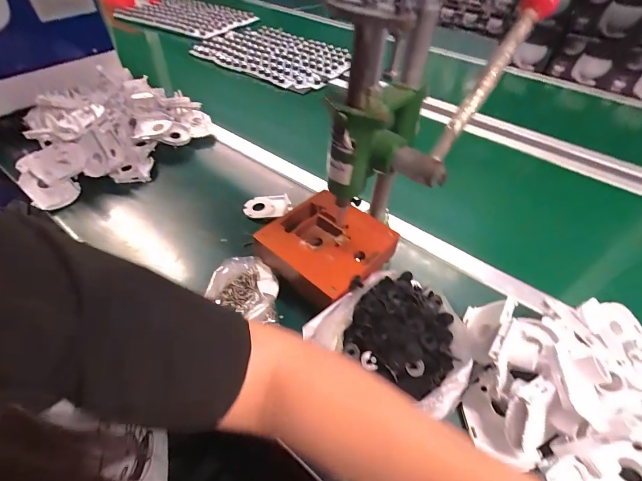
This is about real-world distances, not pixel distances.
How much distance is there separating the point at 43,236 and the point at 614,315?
0.594 meters

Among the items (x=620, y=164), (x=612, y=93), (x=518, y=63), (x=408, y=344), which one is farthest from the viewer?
(x=518, y=63)

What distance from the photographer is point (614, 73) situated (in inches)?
37.22

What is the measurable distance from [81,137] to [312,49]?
30.28 inches

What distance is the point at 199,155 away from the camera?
2.266 ft

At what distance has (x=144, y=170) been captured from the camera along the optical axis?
61.2 centimetres

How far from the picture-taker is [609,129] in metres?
1.039

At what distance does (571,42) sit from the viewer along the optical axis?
0.935 meters

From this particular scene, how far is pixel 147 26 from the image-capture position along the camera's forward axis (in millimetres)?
1144

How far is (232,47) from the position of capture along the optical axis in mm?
1042

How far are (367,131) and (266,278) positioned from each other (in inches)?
9.75

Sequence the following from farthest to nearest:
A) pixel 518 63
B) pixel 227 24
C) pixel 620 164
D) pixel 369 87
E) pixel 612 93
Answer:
pixel 227 24
pixel 518 63
pixel 612 93
pixel 620 164
pixel 369 87

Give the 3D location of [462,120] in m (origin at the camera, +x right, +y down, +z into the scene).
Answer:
(0.139, -0.118, 0.314)

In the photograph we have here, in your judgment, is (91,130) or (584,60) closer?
(91,130)

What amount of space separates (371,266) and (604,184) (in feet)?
2.094

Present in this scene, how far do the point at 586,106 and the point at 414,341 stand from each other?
1.118 meters

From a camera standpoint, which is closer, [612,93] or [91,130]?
[91,130]

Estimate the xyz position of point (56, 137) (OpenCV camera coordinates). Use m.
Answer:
(-0.457, -0.178, 0.552)

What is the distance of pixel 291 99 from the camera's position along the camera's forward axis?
0.935m

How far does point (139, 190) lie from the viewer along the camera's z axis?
592 millimetres

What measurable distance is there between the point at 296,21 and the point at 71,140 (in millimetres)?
1247

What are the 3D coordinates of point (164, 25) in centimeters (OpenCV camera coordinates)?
(-54.4, -74.8, 111.3)

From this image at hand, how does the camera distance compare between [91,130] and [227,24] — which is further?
[227,24]
